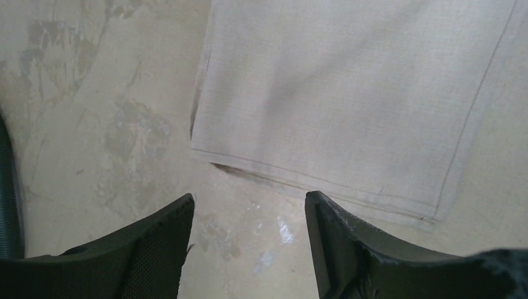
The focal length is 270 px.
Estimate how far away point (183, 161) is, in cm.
29.5
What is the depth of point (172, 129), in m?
0.294
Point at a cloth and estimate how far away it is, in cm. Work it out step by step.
Pixel: (345, 86)
Endpoints: (202, 57), (481, 116)
Size in pixels = sqrt((481 - 202)^2 + (116 - 57)^2) = 285 px
Physical size: about 26.1 cm
Depth = focal length * physical size / size in pixels = 270 * 26.1 / 285 = 24.7 cm
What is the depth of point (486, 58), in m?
0.216
